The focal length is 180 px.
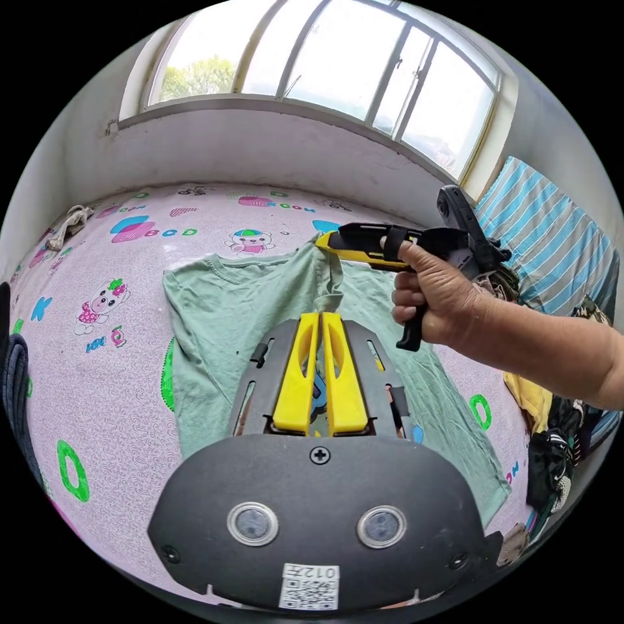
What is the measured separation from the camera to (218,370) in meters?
0.22

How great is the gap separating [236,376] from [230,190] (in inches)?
34.72

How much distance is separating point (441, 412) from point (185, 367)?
16.24 inches

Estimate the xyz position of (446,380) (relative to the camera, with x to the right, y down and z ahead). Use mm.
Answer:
(265, 127, 297)

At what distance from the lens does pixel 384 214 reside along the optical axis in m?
1.06

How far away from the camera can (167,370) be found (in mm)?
193

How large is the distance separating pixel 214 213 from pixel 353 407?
0.69 m

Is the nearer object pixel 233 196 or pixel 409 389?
pixel 409 389

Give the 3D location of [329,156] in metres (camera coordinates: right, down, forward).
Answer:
(0.088, -0.878, 0.773)

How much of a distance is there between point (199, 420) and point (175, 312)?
18.0cm

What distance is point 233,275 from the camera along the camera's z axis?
335mm

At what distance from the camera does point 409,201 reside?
1053 mm

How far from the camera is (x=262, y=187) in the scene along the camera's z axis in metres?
0.82

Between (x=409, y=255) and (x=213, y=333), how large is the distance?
0.27m

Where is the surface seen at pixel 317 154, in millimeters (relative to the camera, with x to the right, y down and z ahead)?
(20, -872, 756)

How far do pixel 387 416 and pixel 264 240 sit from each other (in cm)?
49.1

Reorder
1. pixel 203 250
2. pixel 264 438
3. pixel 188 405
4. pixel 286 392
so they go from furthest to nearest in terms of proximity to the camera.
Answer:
pixel 203 250
pixel 188 405
pixel 286 392
pixel 264 438

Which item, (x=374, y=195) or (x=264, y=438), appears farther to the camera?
(x=374, y=195)

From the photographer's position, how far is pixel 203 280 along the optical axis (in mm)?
307

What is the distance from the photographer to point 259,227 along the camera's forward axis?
0.50 meters

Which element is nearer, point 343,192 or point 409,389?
point 409,389

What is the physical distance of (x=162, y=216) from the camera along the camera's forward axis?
0.44 metres

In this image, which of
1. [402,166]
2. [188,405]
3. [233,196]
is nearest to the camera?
[188,405]
